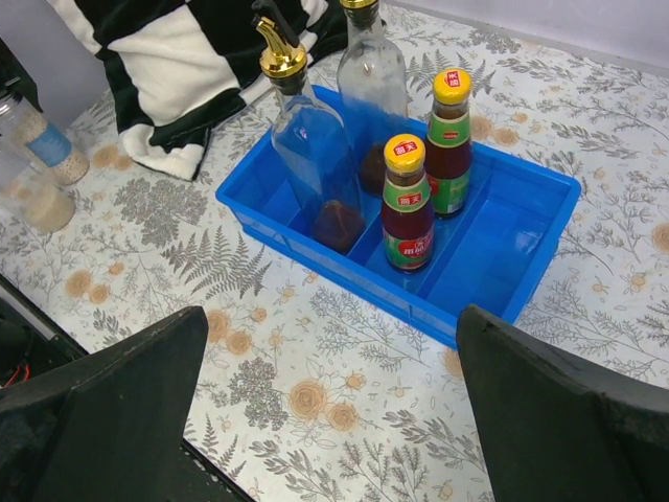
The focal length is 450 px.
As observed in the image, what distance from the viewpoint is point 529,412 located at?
92 mm

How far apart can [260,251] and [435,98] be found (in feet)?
0.936

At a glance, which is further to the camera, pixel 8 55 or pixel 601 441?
pixel 8 55

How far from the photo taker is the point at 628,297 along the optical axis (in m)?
0.472

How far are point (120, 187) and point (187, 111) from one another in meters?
0.151

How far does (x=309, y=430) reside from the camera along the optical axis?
0.464 meters

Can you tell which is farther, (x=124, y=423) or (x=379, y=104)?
(x=379, y=104)

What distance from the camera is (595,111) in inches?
23.15

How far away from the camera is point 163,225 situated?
62.4 cm

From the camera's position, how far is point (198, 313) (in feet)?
0.467

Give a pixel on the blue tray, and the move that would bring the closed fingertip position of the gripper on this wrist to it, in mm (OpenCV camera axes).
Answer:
(511, 241), offset (205, -31, 370)

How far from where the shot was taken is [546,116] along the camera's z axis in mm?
598

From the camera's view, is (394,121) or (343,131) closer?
(343,131)

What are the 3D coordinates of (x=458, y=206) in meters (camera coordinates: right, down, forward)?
(0.144, -0.052, 0.527)

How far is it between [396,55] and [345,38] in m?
0.341

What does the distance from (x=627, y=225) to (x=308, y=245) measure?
36.1 cm

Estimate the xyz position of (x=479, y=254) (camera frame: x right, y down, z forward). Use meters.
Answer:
(0.165, 0.004, 0.518)

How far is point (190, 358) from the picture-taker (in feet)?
0.436
